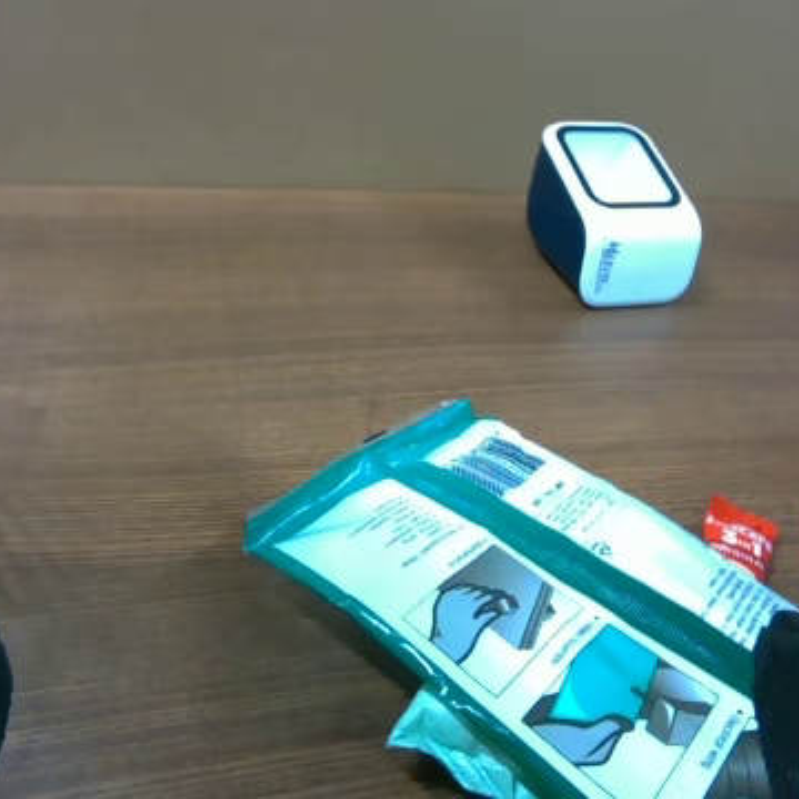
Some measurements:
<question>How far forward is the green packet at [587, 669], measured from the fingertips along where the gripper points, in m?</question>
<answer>0.09 meters</answer>
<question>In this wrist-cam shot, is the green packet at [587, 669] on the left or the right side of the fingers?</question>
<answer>right</answer>
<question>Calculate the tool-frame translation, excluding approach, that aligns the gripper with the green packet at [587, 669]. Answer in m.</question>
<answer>right: 0.06 meters, down: 0.10 meters</answer>
